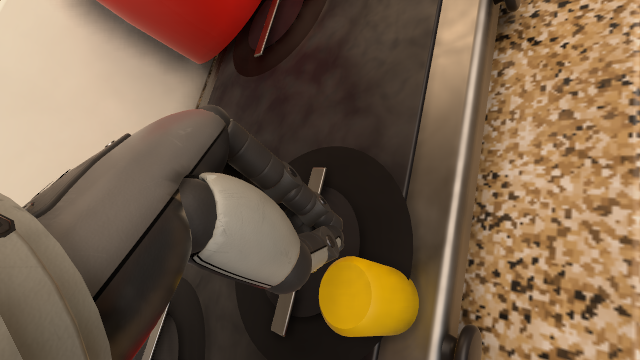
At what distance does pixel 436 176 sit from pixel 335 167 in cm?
9.0

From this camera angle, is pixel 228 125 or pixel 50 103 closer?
pixel 228 125

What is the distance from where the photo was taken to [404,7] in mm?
302

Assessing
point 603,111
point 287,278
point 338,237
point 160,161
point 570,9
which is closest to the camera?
point 160,161

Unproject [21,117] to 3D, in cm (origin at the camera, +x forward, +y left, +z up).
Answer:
(42.1, 39.5, 8.3)

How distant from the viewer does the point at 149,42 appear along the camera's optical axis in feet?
1.77

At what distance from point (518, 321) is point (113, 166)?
231 millimetres

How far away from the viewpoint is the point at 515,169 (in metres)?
0.23

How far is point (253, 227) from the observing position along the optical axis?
0.08 meters

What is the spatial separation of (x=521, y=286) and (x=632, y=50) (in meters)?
0.17

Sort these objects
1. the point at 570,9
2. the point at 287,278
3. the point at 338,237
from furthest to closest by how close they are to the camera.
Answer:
1. the point at 570,9
2. the point at 338,237
3. the point at 287,278

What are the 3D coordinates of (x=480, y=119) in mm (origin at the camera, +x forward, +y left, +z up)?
(237, -119, 45)

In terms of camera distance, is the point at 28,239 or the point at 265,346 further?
the point at 265,346

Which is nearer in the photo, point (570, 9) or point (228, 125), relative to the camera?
point (228, 125)

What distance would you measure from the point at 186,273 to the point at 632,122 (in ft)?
1.38

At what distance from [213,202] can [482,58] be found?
0.803 feet

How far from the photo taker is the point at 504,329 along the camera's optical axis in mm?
201

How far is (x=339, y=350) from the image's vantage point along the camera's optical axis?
0.22 m

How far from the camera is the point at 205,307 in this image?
1.096 ft

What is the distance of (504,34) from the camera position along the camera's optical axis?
269 mm

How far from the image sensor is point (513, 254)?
21.2 centimetres

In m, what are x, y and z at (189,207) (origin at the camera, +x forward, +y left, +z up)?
(0.072, 0.029, -0.006)

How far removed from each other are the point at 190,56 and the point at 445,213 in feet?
1.59
